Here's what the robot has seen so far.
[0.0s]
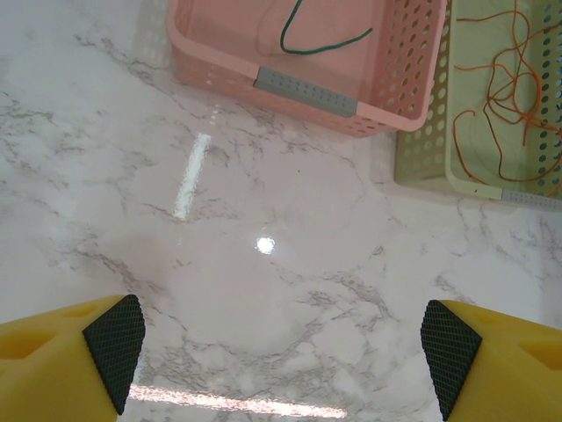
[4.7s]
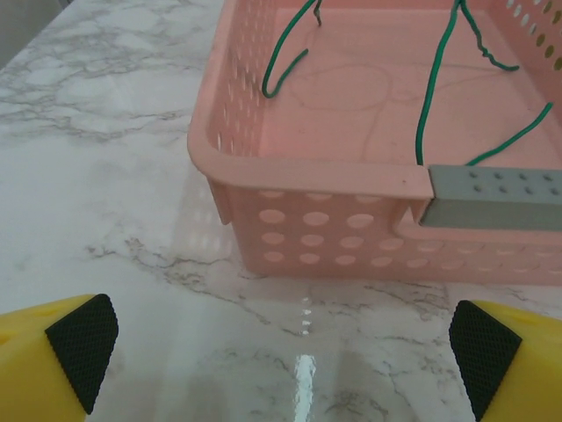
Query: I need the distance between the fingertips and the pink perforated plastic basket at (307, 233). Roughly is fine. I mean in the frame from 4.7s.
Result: approx. 32 mm
